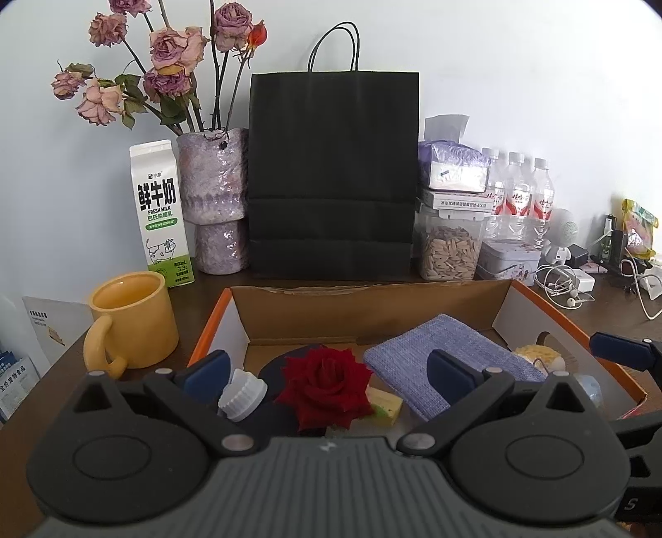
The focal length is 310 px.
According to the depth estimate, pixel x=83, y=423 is 0.051m from the camera.
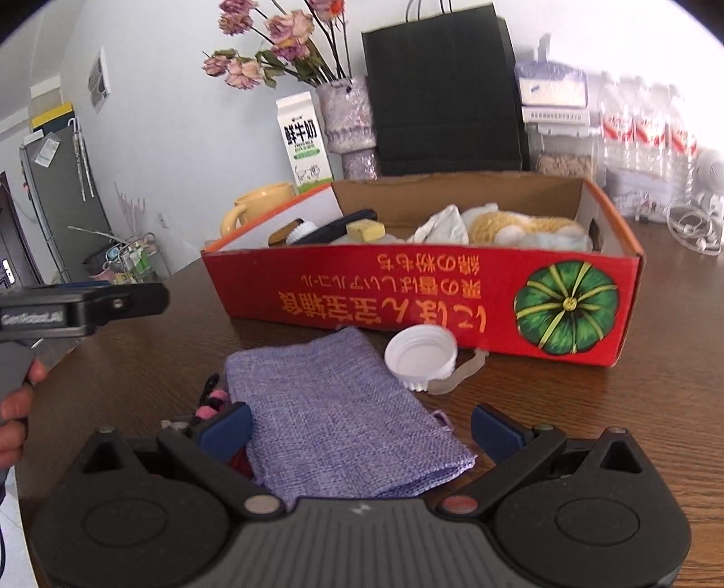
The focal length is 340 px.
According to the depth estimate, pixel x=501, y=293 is 0.169m from the camera.
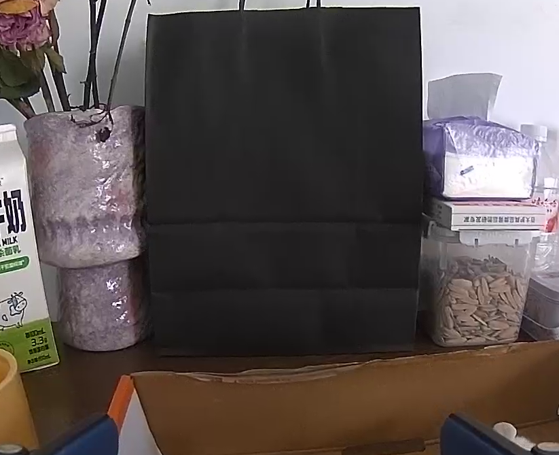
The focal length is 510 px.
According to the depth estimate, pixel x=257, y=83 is 0.452m from the camera.
